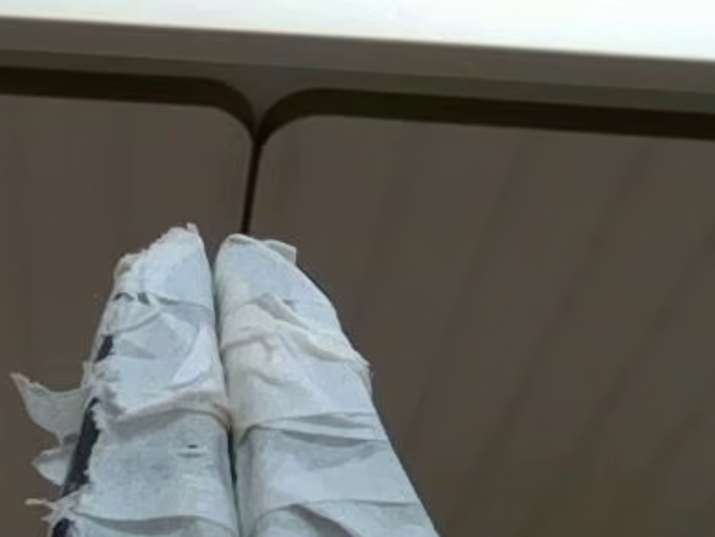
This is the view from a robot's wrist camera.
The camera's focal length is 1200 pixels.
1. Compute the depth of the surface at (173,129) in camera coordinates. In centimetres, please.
48.0 centimetres
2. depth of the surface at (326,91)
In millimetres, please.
485 millimetres
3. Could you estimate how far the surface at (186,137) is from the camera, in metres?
0.484 metres
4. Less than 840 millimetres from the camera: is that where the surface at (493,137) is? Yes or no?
Yes
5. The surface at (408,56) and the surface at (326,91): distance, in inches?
1.5 inches
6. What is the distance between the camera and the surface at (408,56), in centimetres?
46.3 centimetres
